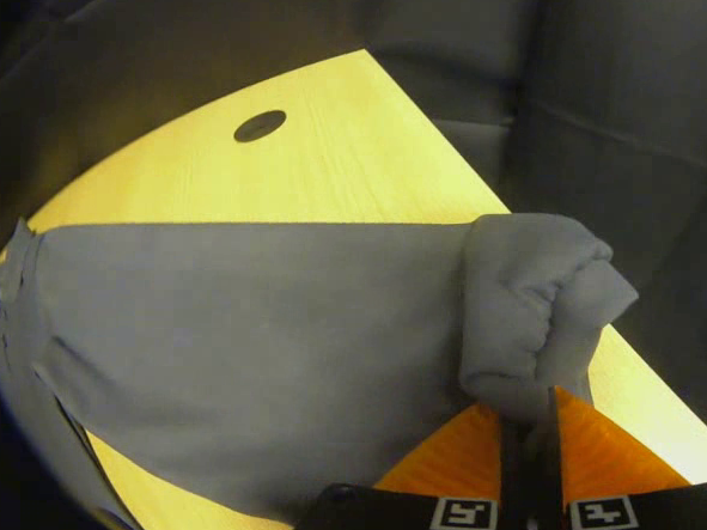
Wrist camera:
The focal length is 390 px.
Let me know the depth of the point at 300,299. Tell me briefly.
Answer: From where the picture was taken, the point at 300,299 is about 8.1 in away.
From the viewpoint of this shot, is the tabletop at pixel 315,162 under 30 in away?
Answer: Yes
So how far is the point at 637,2 from the tabletop at pixel 315,162? Tell me briefly.
Answer: As the crow flies, the point at 637,2 to the tabletop at pixel 315,162 is 15.3 in.
What's the distance to the point at 637,2 from the camera position? Tell me briefly.
Answer: From where the picture was taken, the point at 637,2 is about 9.2 in away.
